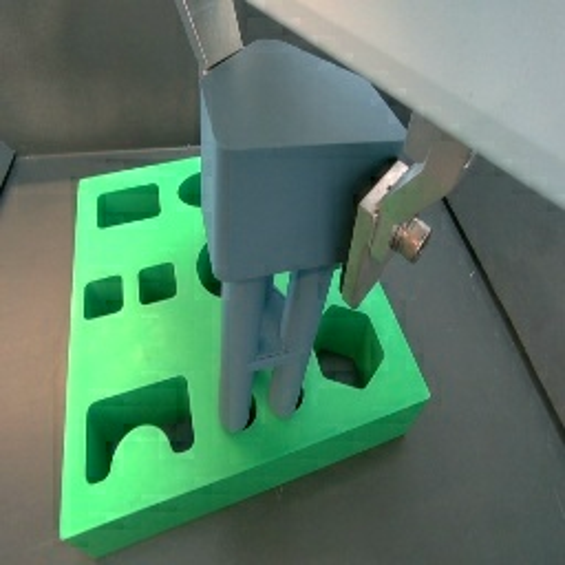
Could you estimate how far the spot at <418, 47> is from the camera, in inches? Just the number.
2.6
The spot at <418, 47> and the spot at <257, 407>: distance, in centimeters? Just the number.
18.5
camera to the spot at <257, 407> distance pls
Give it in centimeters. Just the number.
22.0
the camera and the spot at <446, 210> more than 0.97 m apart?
no
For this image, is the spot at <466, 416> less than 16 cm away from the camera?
no
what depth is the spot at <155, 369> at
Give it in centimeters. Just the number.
22.8
